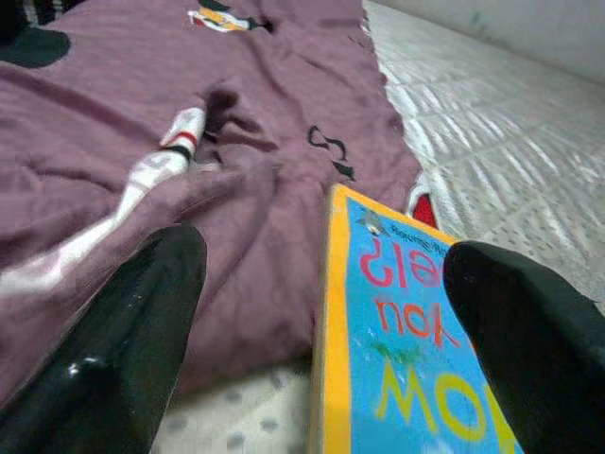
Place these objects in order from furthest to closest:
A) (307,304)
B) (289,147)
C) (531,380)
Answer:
(289,147)
(307,304)
(531,380)

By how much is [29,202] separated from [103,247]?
0.04 m

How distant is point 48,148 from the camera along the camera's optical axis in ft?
0.72

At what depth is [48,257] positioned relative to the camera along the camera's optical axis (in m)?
0.13

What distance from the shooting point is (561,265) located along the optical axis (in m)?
0.37

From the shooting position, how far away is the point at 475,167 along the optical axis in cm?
48.3

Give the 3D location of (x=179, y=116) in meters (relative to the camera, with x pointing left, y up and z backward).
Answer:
(0.078, 0.067, -0.237)

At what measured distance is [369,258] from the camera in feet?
0.76

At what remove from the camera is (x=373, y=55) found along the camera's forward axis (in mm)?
637

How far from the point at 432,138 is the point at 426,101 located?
0.471ft

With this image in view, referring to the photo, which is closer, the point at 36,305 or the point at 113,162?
the point at 36,305

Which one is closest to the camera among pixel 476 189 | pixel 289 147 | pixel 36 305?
pixel 36 305

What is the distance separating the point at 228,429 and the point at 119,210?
0.347 feet

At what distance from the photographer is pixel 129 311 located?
62 mm

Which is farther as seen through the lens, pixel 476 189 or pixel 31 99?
pixel 476 189

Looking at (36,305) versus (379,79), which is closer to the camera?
(36,305)

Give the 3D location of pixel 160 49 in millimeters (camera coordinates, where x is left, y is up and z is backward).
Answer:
(156, 188, -412)

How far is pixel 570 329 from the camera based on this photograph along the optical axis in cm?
6.0

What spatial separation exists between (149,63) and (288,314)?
31.6 centimetres

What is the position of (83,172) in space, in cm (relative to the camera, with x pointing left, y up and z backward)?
(12.2, 2.9, -21.0)

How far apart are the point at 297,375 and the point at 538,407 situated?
148 mm

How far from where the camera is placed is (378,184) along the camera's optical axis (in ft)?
1.05
